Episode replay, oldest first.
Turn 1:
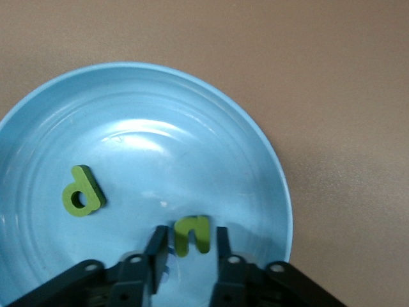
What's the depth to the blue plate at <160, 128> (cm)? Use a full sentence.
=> From the lens, the blue plate at <160, 128> is about 16.5 cm away.
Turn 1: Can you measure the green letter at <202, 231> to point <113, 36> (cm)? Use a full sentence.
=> Measured in 3D, the distance from the green letter at <202, 231> to point <113, 36> is 14.2 cm.
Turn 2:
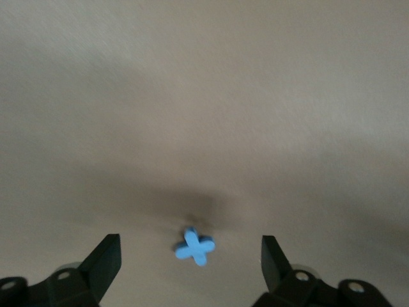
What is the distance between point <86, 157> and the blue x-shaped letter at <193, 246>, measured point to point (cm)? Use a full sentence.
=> A string stretched from point <86, 157> to the blue x-shaped letter at <193, 246> would measure 9.9 cm.
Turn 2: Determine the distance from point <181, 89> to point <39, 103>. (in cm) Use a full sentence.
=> The estimated distance from point <39, 103> to point <181, 89> is 9.6 cm.
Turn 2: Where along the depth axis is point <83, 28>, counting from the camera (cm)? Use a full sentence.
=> Relative to the camera, point <83, 28> sits at a depth of 15.7 cm.
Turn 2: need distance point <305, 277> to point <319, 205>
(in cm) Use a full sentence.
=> A string stretched from point <305, 277> to point <319, 205> would measure 9.6 cm.
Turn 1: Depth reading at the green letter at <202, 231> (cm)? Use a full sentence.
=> In camera coordinates, the green letter at <202, 231> has a depth of 15.4 cm.
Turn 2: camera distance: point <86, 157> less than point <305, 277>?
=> No
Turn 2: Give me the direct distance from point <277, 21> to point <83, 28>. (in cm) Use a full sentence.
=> Going straight from point <277, 21> to point <83, 28> covers 12.6 cm.
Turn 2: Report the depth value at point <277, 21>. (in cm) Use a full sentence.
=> Judging by eye, point <277, 21> is 16.1 cm from the camera.
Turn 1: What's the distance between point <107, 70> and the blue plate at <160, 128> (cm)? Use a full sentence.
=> As the crow flies, point <107, 70> to the blue plate at <160, 128> is 4.7 cm.
